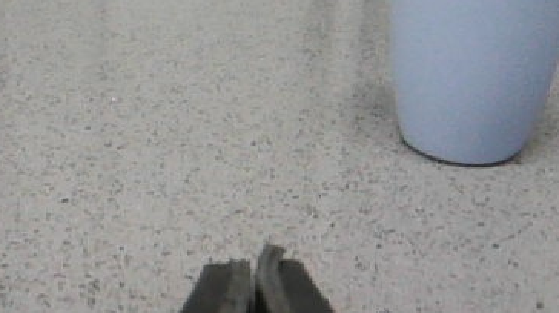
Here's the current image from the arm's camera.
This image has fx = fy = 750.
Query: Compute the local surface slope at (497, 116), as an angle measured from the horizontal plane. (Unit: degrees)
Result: 81 degrees.
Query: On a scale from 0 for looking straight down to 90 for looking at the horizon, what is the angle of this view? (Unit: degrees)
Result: 62 degrees.
